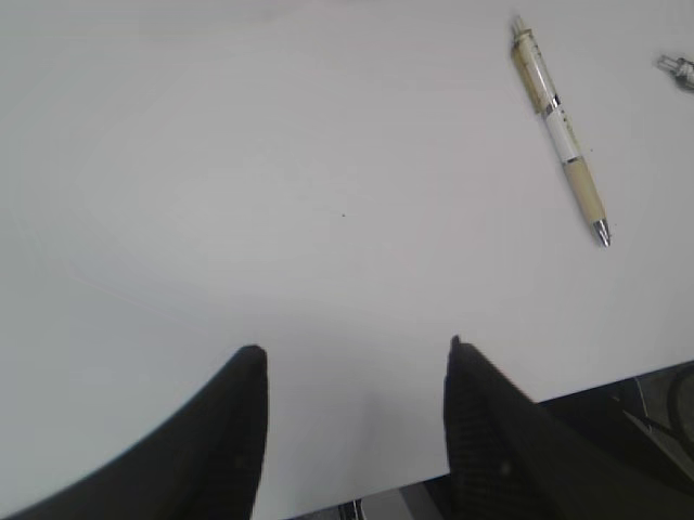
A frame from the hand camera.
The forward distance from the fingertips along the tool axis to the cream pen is 22.3 cm.
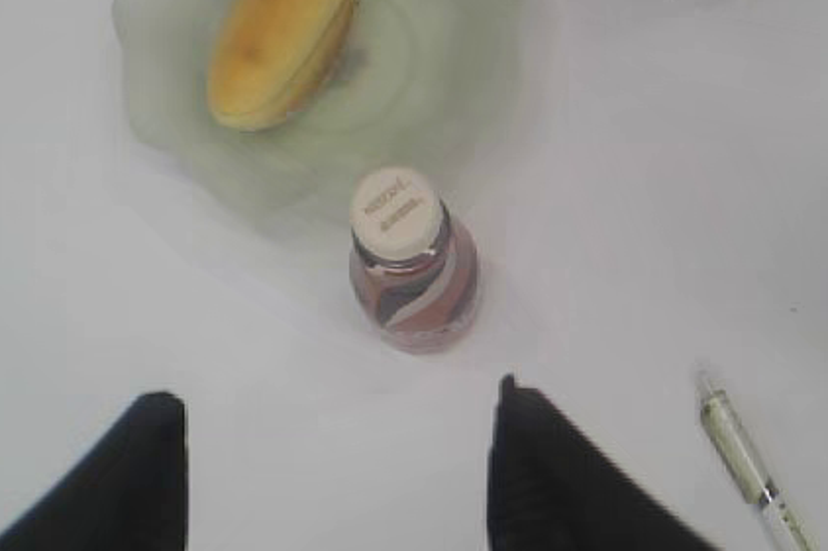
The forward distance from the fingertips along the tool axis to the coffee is 23.0 cm.
